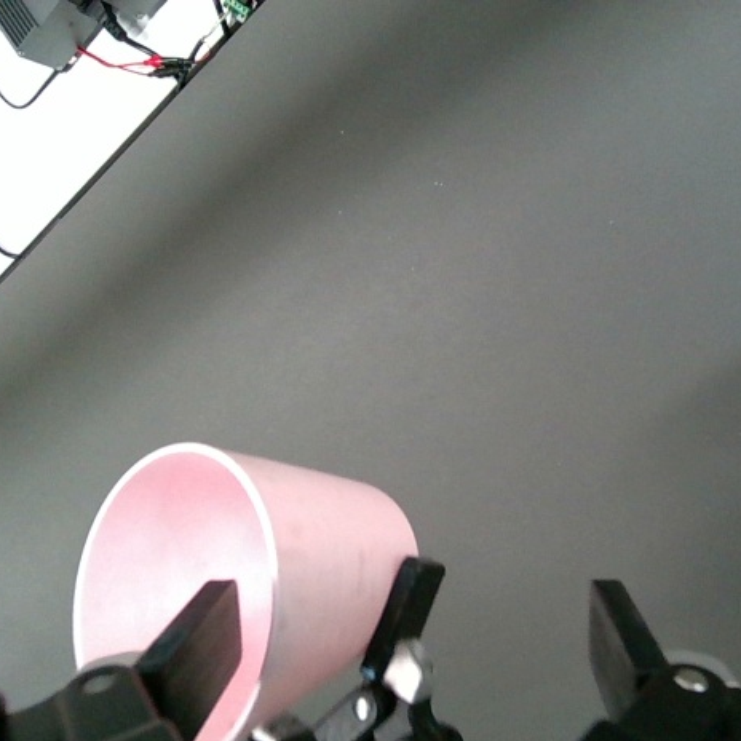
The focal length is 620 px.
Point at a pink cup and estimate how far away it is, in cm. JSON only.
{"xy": [313, 543], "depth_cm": 18.4}
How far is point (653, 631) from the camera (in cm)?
57.9
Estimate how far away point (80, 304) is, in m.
0.705
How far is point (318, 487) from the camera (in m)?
0.205
